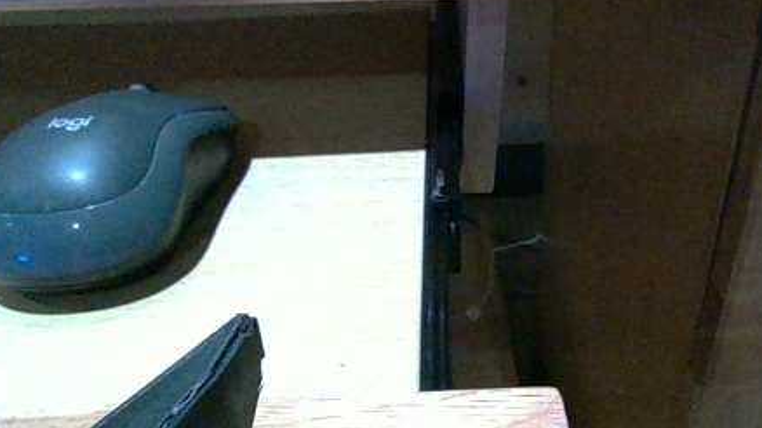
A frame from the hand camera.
Figure out whether the mouse located at (87, 195) lies left or right of the hand.
Left.
Measured only along the gripper's pointing direction, how far away from the fingertips is the mouse located at (87, 195)?
Around 0.070 m.
